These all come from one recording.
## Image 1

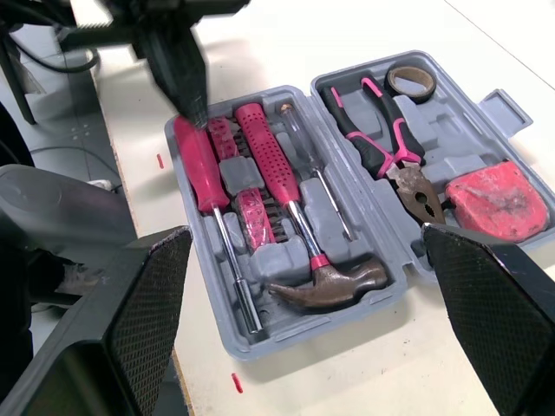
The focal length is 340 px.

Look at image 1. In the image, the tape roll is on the right.
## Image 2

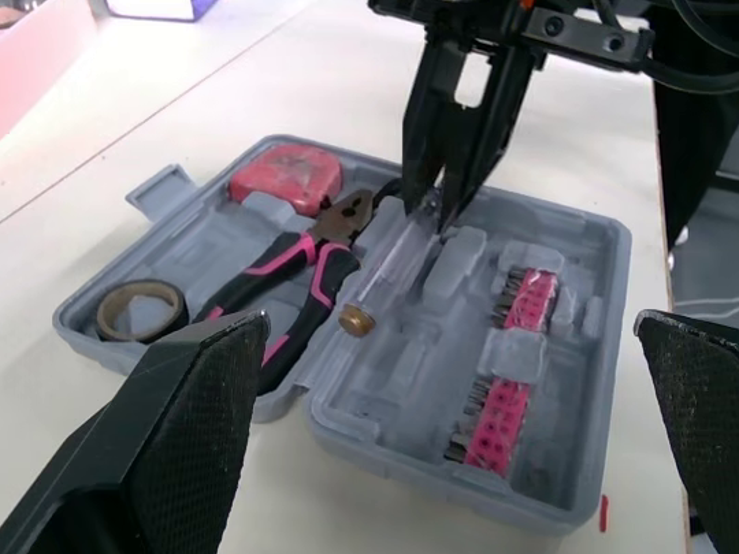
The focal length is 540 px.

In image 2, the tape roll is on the left.
